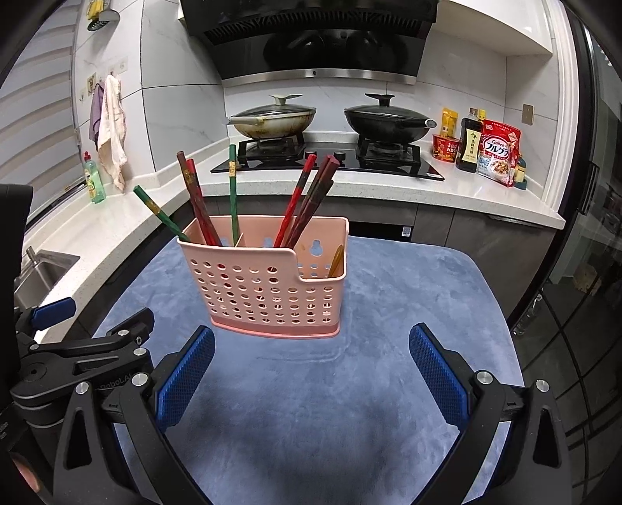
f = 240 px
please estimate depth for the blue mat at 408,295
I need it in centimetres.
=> 36.3
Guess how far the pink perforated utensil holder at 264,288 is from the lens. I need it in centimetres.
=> 25.4
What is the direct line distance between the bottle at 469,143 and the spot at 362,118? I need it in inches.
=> 17.5
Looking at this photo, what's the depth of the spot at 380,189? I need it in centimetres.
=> 59.2
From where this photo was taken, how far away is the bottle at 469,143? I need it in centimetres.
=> 70.3
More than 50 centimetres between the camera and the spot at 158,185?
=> yes
